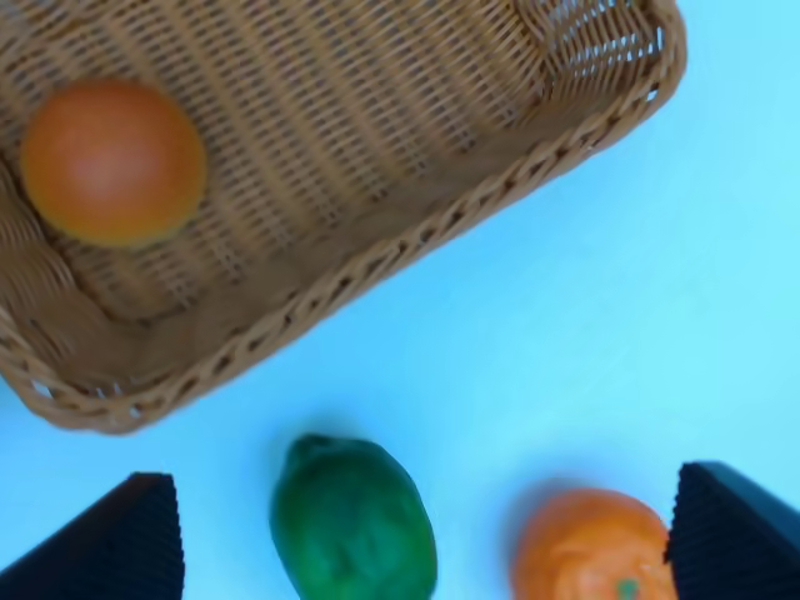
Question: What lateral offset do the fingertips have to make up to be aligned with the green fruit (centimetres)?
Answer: left 2.2 centimeters

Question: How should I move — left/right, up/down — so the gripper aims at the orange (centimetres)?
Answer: right 6.9 centimeters, down 13.1 centimeters

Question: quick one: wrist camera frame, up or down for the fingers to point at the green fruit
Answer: down

